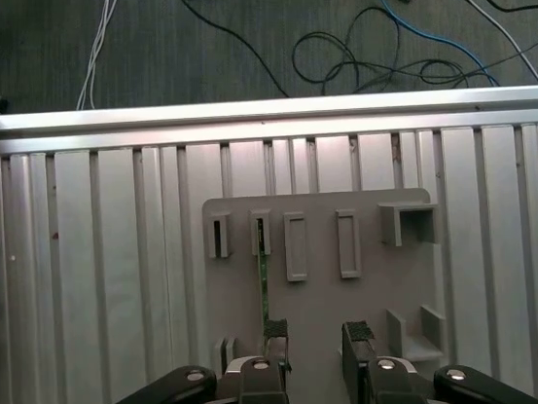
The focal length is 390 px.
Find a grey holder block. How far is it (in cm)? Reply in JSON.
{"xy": [425, 347], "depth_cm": 32.2}
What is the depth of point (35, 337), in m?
0.342
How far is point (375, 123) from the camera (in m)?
0.362
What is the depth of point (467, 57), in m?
1.227
